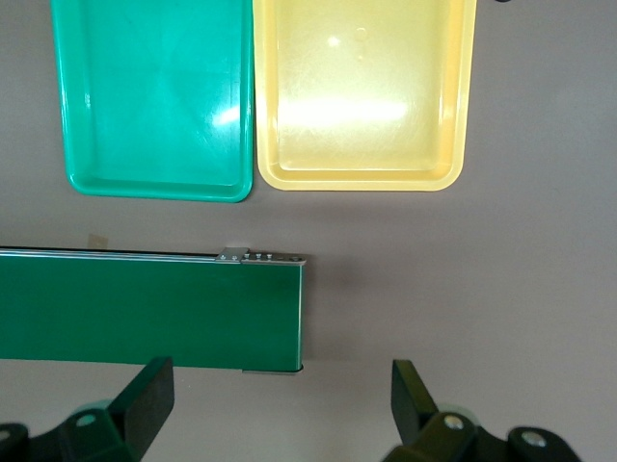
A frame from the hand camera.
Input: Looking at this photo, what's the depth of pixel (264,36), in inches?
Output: around 17.8 in
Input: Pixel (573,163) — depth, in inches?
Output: around 19.5 in
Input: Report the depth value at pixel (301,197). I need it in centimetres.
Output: around 51.8 cm
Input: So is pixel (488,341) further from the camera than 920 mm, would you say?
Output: no
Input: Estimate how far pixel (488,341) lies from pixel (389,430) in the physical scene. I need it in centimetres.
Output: around 21.2 cm
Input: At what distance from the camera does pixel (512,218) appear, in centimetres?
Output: around 51.4 cm
